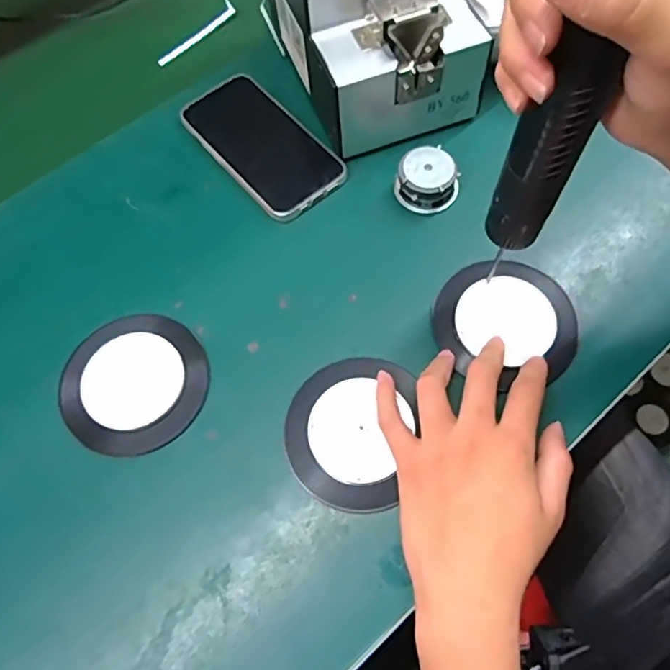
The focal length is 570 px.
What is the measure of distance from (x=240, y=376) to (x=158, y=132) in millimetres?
239

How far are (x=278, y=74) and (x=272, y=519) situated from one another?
378 mm

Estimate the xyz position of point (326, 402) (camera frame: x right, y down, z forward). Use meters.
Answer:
(-0.006, 0.045, 0.385)

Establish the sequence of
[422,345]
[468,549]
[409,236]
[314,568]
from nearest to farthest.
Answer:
[468,549], [314,568], [422,345], [409,236]

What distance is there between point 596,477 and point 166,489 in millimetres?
355

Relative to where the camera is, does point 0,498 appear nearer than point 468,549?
No

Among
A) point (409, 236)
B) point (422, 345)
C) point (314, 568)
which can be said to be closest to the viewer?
point (314, 568)

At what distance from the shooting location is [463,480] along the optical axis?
0.32m

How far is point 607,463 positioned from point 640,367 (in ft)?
0.44

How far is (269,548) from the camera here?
1.169 feet

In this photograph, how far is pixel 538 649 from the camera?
323 mm

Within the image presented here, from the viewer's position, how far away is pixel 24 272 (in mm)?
456

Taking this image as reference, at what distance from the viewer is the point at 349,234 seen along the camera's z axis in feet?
1.46

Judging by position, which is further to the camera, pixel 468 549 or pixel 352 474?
pixel 352 474

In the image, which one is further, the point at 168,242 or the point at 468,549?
the point at 168,242

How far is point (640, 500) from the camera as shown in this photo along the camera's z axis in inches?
18.87

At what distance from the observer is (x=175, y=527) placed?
36.8 centimetres

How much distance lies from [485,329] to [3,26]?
56.0 centimetres

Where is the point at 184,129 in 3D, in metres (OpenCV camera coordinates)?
(-0.128, -0.175, 0.492)

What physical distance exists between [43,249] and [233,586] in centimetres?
30.0

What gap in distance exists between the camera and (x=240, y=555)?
35.7cm

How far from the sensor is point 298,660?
0.33m

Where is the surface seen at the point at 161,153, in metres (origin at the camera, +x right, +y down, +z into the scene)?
(-0.146, -0.153, 0.487)
